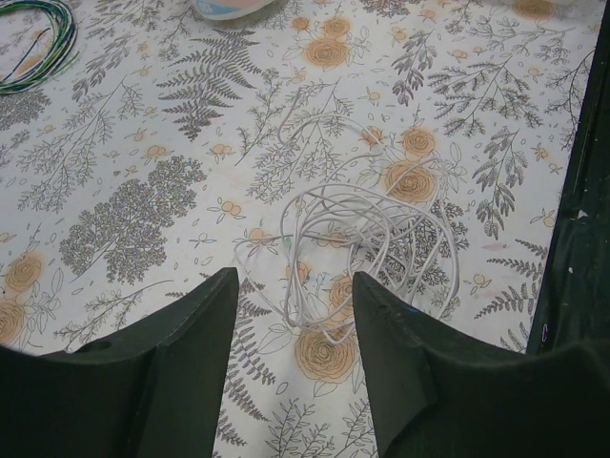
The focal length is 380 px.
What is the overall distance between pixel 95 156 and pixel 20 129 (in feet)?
0.32

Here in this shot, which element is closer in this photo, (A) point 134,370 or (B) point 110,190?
(A) point 134,370

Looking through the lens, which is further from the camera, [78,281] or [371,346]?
[78,281]

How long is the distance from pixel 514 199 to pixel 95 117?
379mm

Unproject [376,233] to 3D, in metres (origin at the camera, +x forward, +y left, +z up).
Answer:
(0.279, -0.059, -0.001)

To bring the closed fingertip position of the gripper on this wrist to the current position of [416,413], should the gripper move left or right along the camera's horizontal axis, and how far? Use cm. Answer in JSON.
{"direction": "right", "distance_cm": 2.4}

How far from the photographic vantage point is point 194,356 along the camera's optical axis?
0.09m

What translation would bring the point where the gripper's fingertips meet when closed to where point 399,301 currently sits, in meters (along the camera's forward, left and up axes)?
(-0.041, -0.031, -0.002)

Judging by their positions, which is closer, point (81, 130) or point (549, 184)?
point (549, 184)

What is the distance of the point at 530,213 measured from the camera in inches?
10.88

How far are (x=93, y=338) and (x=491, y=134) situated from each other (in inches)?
13.69

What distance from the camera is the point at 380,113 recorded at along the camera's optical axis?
0.33 m

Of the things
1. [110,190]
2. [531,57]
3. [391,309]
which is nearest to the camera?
[391,309]

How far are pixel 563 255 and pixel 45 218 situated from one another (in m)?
0.40

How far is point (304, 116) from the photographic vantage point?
13.30 inches

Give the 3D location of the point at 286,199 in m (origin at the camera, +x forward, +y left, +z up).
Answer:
(0.299, 0.009, 0.026)

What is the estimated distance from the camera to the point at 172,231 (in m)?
0.29

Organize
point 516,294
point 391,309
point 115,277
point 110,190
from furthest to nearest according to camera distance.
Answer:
point 110,190
point 115,277
point 516,294
point 391,309

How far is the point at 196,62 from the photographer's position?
38.5cm

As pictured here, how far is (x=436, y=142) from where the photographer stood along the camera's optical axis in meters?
0.31

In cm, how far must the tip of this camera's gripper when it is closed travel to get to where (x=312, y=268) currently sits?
12.2

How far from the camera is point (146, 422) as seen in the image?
6.2 centimetres

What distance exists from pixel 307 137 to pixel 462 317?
18.9 centimetres

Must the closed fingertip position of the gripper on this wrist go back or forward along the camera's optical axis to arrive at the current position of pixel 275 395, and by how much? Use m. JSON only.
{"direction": "forward", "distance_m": 0.083}

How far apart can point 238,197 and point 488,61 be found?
0.27m

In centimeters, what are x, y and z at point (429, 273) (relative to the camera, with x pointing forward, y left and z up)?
(26.1, -9.2, -2.9)

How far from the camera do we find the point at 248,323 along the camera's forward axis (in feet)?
0.84
